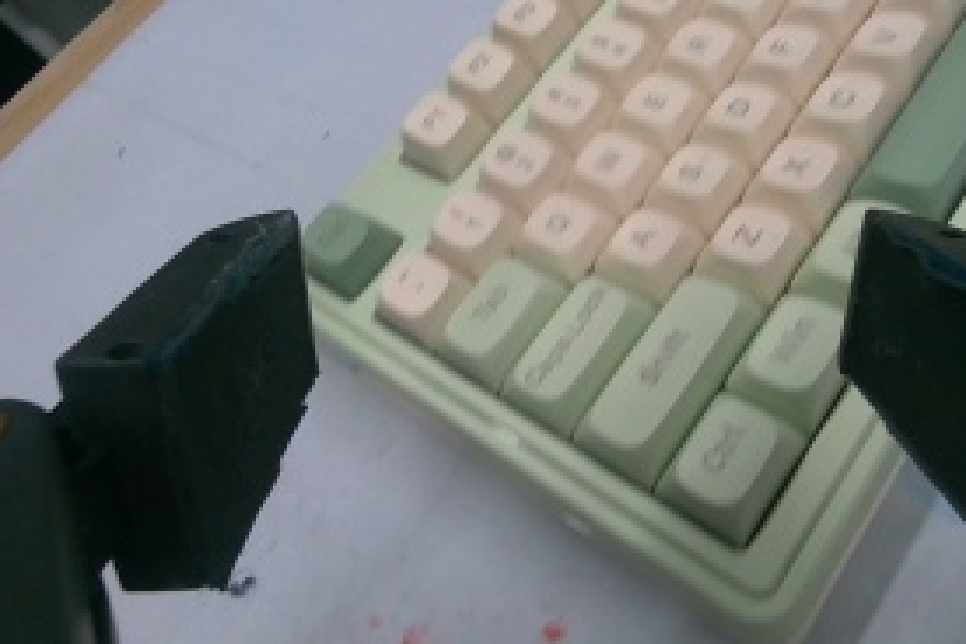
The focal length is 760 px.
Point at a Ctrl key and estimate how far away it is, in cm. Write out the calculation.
Location: (736, 456)
Opposite edges: (697, 522), (765, 413)
Span in the image = √((765 - 697)² + (522 - 413)²) = 128 px
True span ≈ 2.2 cm
Depth = focal length × true span / span in the image = 760 × 2.2 / 128 = 13.1 cm
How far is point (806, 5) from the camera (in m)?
0.173
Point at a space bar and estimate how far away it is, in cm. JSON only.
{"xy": [922, 166], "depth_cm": 14.4}
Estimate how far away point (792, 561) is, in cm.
12.5
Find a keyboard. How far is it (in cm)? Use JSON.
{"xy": [771, 61], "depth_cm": 16.8}
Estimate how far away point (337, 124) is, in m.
0.266
